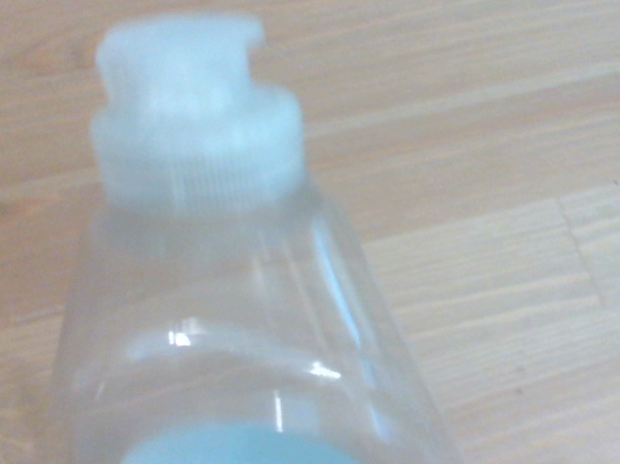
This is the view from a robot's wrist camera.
How far off is the spot at (346, 68) from whoever took this picture in meters? Format: JSON -> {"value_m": 0.339}
Give me the direct distance from the spot at (511, 208) to the spot at (537, 172). Answer in meters. Format: JSON -> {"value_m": 0.021}
What distance separates the spot at (462, 109) from the camera in meters? Format: JSON -> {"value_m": 0.338}
Tell me how far it is between the spot at (346, 68) and the spot at (619, 427). Answer in meters. Format: JSON -> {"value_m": 0.174}
I'm wondering how far the spot at (175, 106) is from the spot at (459, 358). Answer in meters. Format: JSON -> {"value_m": 0.143}
How far is the spot at (459, 358) from where the picture was taken in meters? Format: JSON -> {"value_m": 0.299}
Give me the range from the camera to the spot at (511, 208). Answer in meters. Format: JSON -> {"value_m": 0.323}
